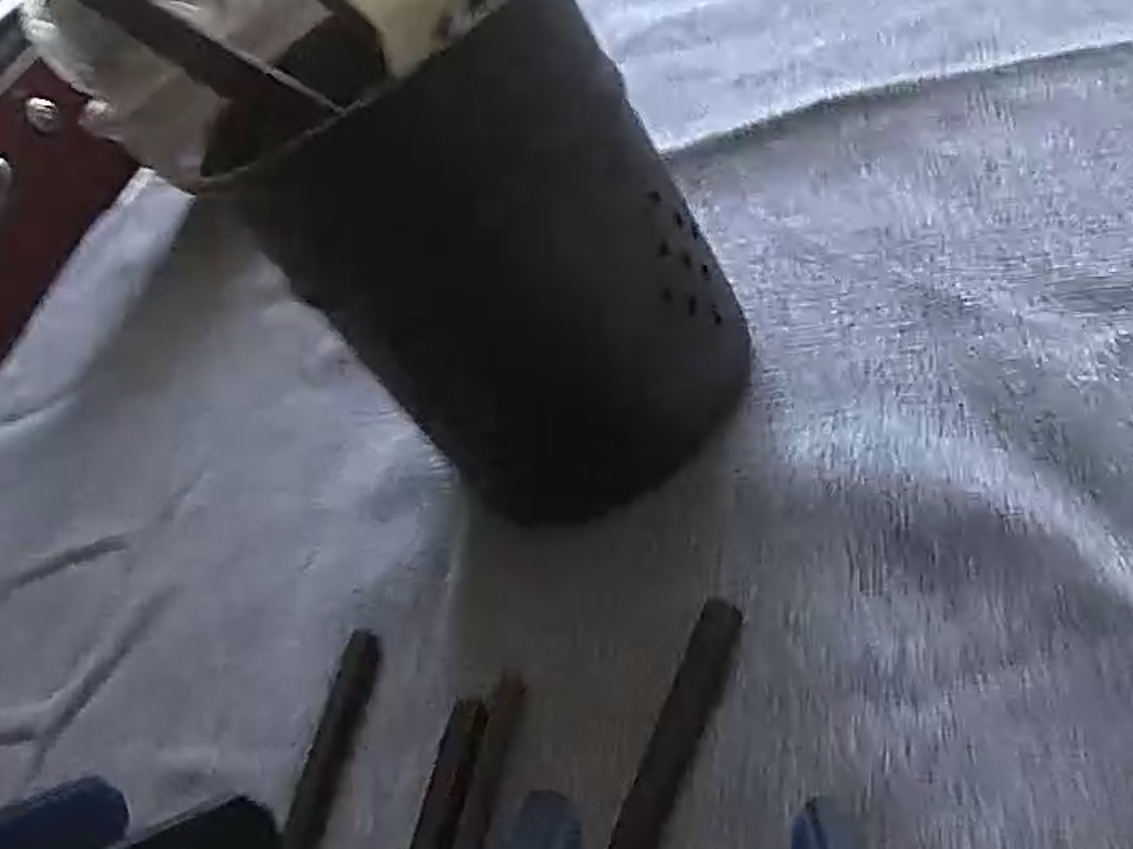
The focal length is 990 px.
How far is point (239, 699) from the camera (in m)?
0.223
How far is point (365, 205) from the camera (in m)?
0.142
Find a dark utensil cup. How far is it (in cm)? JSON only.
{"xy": [493, 231], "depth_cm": 15.1}
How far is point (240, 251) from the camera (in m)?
0.387
